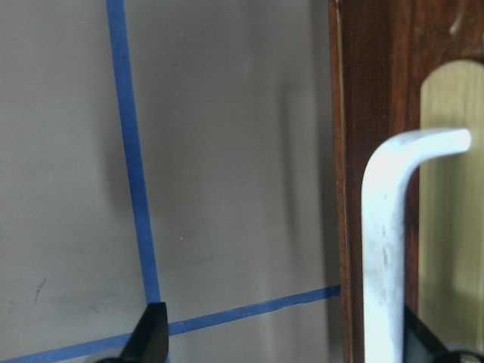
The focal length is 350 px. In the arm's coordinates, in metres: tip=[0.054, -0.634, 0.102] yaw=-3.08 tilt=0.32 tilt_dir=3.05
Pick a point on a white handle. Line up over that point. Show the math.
White handle: pixel (394, 162)
Going straight down, the gripper lands at: (217, 238)
Offset right in the picture ≈ 0.033 m
Offset up in the picture ≈ 0.068 m
Picture right, in the arm's axes = (cos(yaw), sin(yaw)) = (cos(-3.08), sin(-3.08)) = (-0.998, -0.062)
Picture up, in the arm's axes = (-sin(yaw), cos(yaw)) = (0.062, -0.998)
Move = offset right · picture right + offset up · picture up = 0.033 · (-0.998, -0.062) + 0.068 · (0.062, -0.998) = (-0.029, -0.070) m
Goal = tip + move = (0.054, -0.634) + (-0.029, -0.070) = (0.025, -0.704) m
Distance to move = √((-0.029)² + (-0.070)²) = 0.076 m
Lined up already (within 0.02 m)? 0.076 ≥ 0.02, so no
